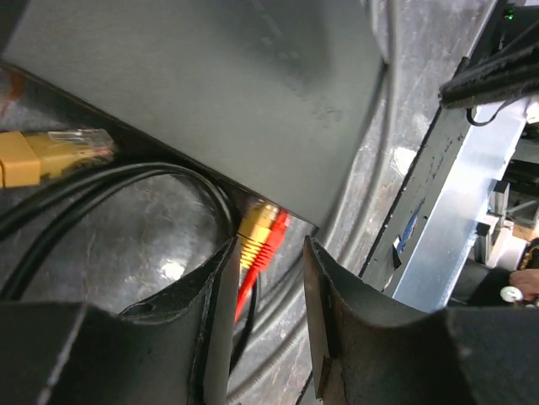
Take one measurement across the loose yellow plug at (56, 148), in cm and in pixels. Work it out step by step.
Real size ≈ 1.4 cm
Endpoints: (56, 130), (57, 177)
Apparent size = √((57 − 56)² + (177 − 130)²) = 47 px
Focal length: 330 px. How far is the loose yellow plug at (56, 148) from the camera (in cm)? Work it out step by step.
Depth = focal length × real size ÷ apparent size = 330 × 1.4 ÷ 47 = 9.8 cm
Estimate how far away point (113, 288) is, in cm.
13.2
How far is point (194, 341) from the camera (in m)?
0.066
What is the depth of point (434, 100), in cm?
33.2
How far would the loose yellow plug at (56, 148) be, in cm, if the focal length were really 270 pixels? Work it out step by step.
Depth = focal length × real size ÷ apparent size = 270 × 1.4 ÷ 47 = 8.0 cm
